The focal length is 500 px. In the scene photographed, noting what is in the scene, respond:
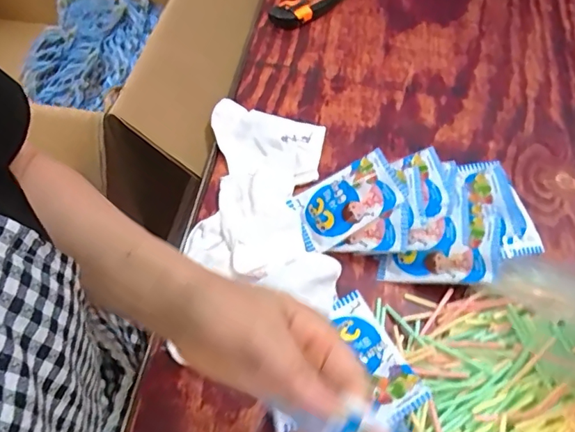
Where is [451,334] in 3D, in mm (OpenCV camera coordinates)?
(137, 98, 416)

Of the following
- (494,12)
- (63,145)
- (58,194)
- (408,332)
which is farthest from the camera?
(494,12)

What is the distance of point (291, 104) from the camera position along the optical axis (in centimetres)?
56.6

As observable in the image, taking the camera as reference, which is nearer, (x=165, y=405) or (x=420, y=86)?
(x=165, y=405)

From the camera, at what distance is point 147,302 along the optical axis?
12.18 inches

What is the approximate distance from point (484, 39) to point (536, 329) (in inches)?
16.06

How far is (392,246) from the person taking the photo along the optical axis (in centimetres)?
44.3

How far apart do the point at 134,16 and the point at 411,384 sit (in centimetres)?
70.1

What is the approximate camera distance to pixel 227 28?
609mm

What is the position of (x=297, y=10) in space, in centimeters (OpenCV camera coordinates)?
(1.3, -25.3, 61.2)

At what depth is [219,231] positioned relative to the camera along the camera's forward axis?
47.2 centimetres

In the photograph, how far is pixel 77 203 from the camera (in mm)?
370

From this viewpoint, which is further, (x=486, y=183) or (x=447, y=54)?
(x=447, y=54)

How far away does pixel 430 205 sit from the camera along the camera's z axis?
17.85 inches

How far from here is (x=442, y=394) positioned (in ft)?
1.266

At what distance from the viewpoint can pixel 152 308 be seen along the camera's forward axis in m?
0.306

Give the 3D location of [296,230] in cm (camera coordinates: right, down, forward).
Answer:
(0.8, 1.3, 46.9)

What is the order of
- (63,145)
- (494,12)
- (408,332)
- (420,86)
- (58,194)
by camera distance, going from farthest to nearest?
(494,12) → (420,86) → (63,145) → (408,332) → (58,194)

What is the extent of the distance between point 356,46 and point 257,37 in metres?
0.125

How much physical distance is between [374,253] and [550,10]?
1.525 ft

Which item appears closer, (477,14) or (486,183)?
(486,183)

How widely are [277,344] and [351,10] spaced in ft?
1.726

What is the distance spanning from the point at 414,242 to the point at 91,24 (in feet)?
2.109
